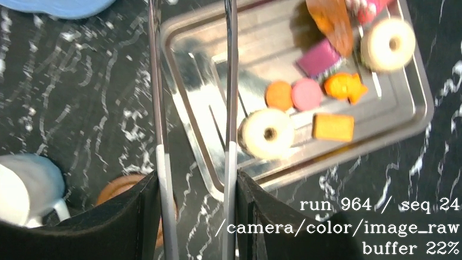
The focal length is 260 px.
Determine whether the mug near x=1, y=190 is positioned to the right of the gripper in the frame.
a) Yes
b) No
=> b
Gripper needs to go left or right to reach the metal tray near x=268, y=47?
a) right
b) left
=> a
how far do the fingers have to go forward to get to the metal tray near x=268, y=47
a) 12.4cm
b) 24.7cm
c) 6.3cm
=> b
